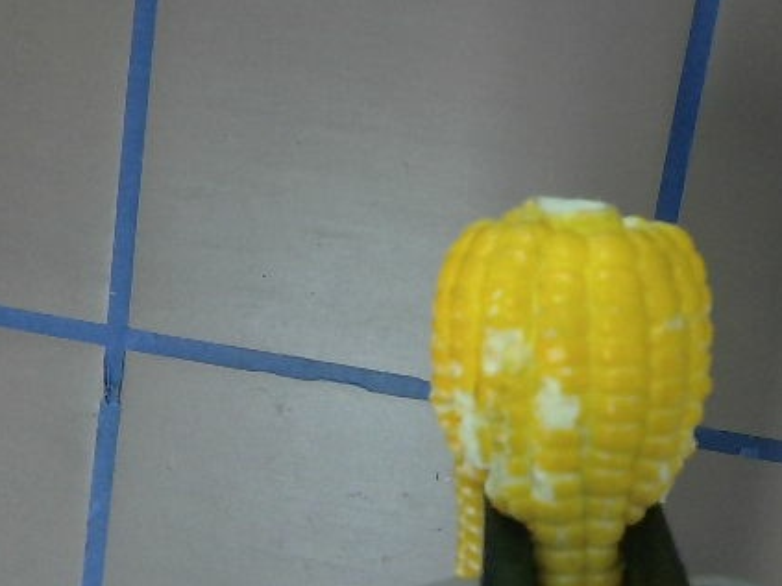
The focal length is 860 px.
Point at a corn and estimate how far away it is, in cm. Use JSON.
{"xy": [574, 305], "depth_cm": 13.7}
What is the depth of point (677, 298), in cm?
14.4
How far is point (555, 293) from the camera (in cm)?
13.8
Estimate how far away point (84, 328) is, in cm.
39.3
